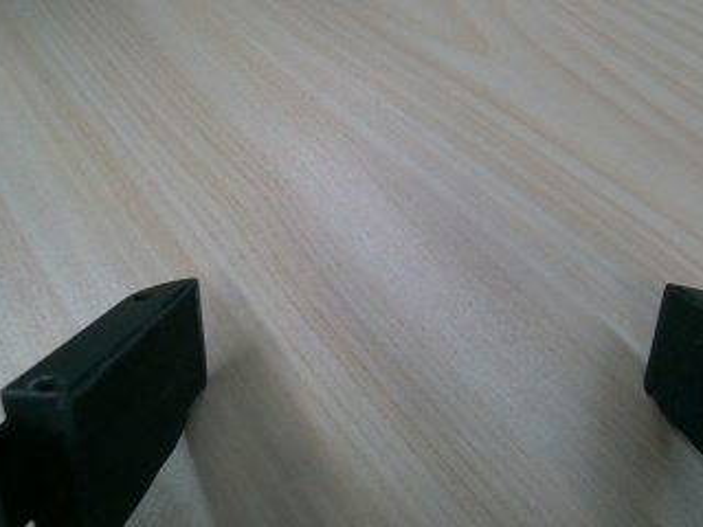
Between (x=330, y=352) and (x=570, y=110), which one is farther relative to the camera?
(x=570, y=110)

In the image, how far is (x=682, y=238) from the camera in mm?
110

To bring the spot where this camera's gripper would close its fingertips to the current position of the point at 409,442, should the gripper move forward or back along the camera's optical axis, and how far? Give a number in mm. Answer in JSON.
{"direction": "back", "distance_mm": 20}

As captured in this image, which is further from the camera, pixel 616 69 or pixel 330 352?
pixel 616 69

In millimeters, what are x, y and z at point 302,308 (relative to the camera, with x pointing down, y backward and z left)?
(10, -106, 11)

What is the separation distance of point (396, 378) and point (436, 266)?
0.091 ft

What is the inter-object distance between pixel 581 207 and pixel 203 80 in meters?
0.111

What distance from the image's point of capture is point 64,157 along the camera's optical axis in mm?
131

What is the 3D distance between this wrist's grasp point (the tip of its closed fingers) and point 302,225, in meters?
0.031

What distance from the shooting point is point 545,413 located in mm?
93

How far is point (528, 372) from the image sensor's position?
9.7 cm

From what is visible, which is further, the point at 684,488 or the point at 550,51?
the point at 550,51

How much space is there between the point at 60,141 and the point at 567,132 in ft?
0.452

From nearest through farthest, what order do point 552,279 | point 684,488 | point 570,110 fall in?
point 684,488
point 552,279
point 570,110

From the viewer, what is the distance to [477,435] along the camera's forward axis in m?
0.092

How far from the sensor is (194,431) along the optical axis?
0.096 meters

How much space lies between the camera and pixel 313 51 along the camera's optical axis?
0.477 feet

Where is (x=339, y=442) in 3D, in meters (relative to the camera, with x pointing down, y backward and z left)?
(0.035, -0.093, 0.002)

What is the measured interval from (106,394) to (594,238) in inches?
4.10

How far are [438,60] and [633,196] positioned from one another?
68mm

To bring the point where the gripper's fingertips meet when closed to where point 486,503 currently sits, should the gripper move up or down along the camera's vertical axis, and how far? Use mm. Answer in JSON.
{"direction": "down", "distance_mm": 38}

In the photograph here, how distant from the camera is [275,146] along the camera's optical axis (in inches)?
5.06

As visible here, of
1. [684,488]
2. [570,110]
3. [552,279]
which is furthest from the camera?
[570,110]

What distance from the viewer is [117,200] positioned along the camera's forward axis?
123mm

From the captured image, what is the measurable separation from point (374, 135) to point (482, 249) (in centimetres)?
4.3

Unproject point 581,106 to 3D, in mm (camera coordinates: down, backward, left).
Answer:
(-44, -131, -65)

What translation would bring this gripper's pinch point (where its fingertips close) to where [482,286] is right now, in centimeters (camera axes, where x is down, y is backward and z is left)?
(-0.1, 0.5, -1.5)
